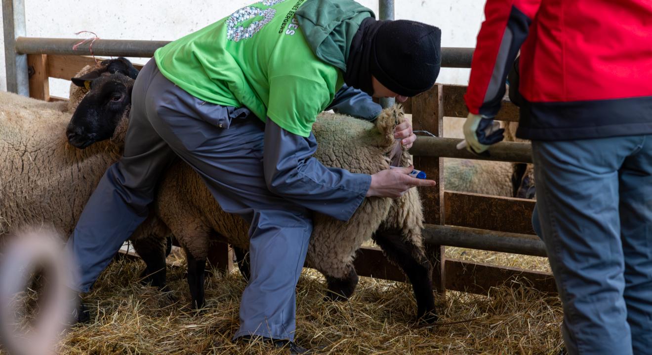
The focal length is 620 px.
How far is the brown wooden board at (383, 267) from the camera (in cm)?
338.7
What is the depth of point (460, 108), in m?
3.062
